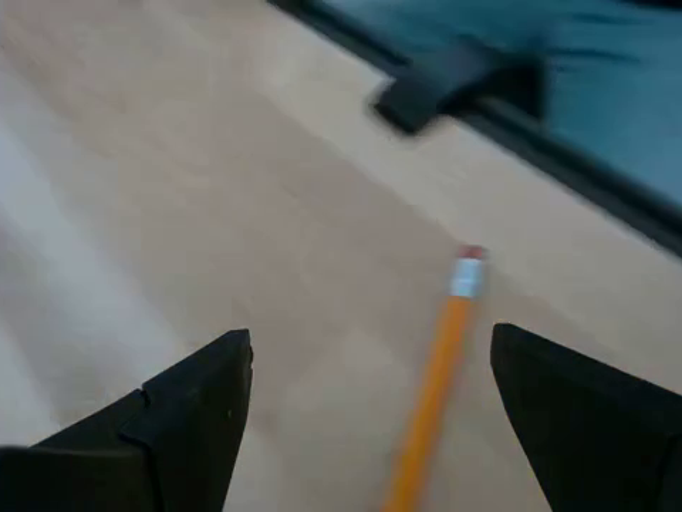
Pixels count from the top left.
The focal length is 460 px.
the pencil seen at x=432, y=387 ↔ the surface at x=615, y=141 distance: 12 centimetres
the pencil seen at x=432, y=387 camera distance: 14 centimetres
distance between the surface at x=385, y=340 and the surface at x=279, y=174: 8 centimetres
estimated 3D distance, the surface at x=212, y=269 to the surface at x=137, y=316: 3 centimetres
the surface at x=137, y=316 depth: 16 centimetres
